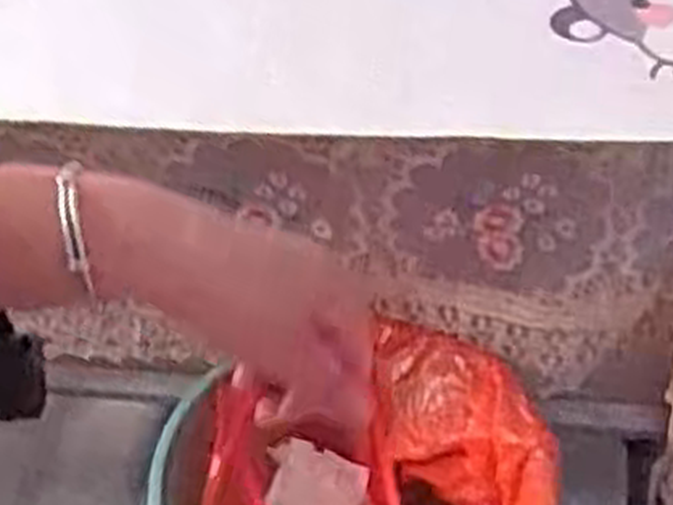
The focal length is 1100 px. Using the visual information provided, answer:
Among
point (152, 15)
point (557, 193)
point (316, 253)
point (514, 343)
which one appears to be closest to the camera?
point (316, 253)

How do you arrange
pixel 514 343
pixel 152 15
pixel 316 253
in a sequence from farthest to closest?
pixel 152 15, pixel 514 343, pixel 316 253

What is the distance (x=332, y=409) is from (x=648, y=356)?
1.197ft

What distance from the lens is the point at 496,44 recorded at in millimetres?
705

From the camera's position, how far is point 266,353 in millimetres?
456

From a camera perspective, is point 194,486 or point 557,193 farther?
point 194,486

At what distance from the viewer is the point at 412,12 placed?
78.1cm

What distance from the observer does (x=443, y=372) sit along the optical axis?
0.772 m

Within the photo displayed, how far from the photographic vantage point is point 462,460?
0.776m

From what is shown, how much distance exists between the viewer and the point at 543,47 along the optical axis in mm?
685

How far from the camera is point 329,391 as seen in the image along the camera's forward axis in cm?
46.7

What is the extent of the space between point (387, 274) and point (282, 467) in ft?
0.523

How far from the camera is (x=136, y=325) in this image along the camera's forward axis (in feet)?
2.763

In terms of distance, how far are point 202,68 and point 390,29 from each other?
0.151 m

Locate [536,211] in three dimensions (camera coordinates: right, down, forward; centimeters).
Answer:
(12.8, -2.6, 70.7)

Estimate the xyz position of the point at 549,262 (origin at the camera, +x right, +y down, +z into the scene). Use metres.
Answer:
(0.138, 0.007, 0.721)

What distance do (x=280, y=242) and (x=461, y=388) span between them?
1.087 feet

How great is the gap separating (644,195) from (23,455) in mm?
629

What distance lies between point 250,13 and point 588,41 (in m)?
0.288

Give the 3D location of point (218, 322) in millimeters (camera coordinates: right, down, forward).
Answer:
(-48, 28, 444)

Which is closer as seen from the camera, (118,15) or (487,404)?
(487,404)

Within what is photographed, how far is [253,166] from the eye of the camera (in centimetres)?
70.7

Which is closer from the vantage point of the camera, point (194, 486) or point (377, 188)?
point (377, 188)
